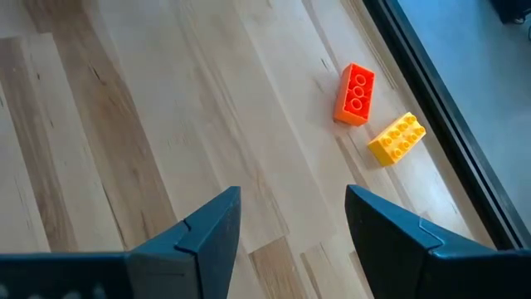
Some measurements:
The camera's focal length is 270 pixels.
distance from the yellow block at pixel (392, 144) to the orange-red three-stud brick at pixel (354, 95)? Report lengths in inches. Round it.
Approx. 3 inches.

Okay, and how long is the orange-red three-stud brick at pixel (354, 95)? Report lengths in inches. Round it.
Approx. 3 inches.

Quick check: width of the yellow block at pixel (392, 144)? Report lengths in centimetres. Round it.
Approx. 3 centimetres.

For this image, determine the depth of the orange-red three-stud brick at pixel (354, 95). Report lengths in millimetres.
Approx. 299 millimetres.

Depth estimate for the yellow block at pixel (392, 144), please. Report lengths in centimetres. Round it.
Approx. 30 centimetres.

